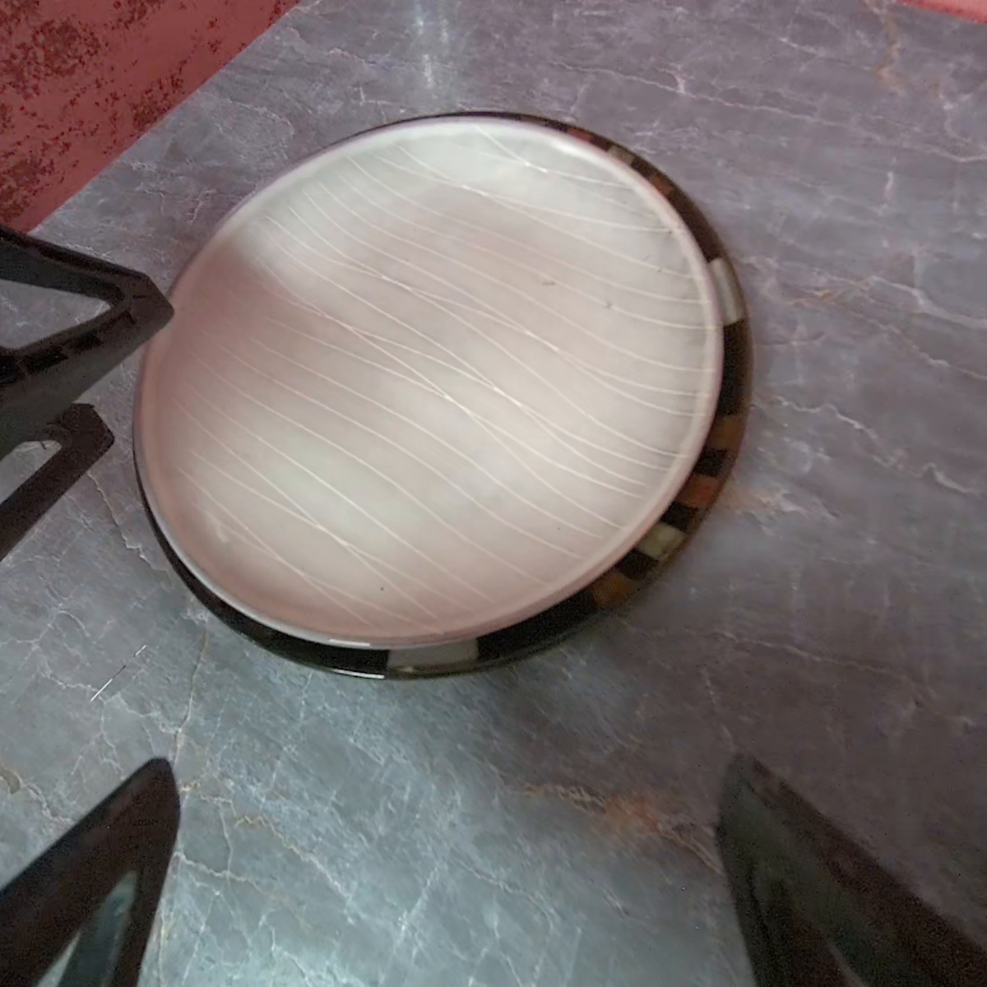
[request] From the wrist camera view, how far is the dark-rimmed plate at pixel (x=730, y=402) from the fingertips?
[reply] Around 14.2cm.
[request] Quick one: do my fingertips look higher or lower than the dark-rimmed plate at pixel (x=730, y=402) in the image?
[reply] Lower.
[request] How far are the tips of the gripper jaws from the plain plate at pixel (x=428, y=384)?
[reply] Around 14.1cm.
